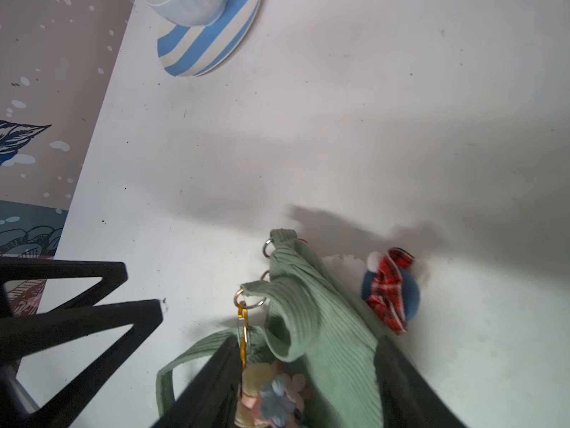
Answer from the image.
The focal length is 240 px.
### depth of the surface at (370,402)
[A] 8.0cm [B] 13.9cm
B

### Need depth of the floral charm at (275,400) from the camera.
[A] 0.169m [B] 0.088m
A

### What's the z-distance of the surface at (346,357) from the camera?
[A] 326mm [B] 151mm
B

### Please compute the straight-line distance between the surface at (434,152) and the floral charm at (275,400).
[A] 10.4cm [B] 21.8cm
B

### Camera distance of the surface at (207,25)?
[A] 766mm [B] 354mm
B

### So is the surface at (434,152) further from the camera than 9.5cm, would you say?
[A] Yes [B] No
A

